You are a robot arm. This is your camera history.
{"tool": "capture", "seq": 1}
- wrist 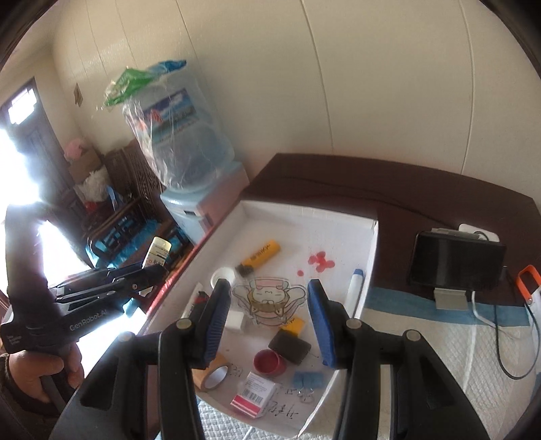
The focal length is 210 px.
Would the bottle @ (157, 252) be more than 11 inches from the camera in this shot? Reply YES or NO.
NO

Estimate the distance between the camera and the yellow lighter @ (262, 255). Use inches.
12.7

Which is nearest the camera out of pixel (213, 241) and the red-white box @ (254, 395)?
red-white box @ (254, 395)

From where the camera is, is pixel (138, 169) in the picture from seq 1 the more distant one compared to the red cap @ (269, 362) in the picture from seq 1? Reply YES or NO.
YES

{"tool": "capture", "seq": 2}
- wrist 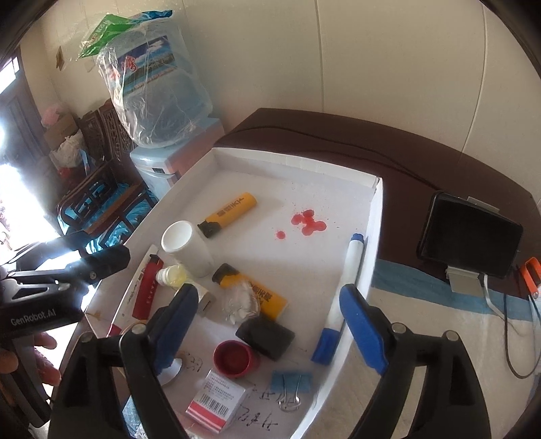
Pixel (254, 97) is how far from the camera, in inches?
20.0

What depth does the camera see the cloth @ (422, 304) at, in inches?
6.2

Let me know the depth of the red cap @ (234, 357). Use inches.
5.1

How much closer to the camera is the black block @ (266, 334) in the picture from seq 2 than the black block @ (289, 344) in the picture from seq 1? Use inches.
2.3

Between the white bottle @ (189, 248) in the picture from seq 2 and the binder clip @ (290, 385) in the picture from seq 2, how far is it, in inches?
5.8

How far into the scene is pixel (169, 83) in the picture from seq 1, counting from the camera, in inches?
15.9

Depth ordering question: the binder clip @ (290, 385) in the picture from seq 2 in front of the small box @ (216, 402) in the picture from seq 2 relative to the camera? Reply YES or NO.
NO

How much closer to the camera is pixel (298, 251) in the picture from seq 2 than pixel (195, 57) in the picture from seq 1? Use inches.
10.3

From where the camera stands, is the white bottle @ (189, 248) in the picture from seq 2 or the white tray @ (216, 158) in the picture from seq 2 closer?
white bottle

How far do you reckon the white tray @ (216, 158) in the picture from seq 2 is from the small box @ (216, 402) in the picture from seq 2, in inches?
12.2

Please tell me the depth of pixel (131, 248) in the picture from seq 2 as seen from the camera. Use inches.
8.4

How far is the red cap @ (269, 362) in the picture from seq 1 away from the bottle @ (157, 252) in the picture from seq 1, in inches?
6.3

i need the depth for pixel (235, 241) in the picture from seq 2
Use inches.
9.2

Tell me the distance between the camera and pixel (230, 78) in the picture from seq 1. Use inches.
19.8

